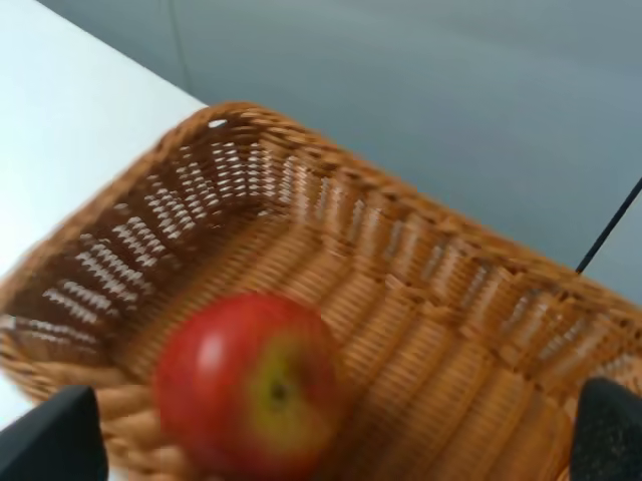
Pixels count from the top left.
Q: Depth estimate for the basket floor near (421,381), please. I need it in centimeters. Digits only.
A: 34.6
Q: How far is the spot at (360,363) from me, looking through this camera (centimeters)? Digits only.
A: 35.0
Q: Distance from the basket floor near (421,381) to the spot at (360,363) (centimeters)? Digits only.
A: 3.6
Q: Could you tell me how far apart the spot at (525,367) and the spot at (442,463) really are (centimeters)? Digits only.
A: 7.4
